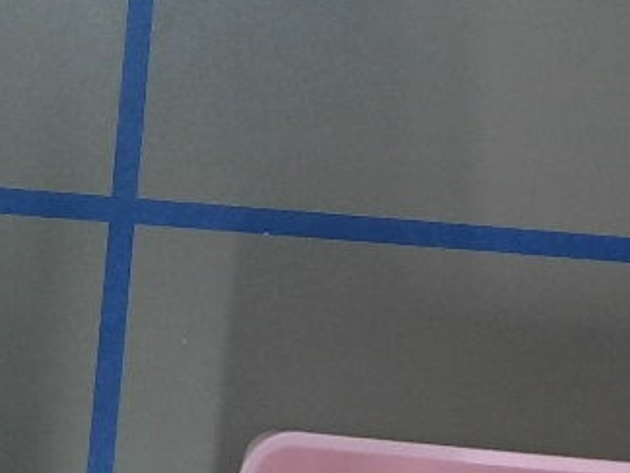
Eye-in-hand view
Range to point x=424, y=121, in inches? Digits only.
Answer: 14.5
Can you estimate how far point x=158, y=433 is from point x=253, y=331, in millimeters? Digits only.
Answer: 54
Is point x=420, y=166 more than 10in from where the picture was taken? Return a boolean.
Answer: True
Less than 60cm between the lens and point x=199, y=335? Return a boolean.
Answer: True
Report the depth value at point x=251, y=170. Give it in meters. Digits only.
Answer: 0.355
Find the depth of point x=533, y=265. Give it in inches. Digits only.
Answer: 14.4
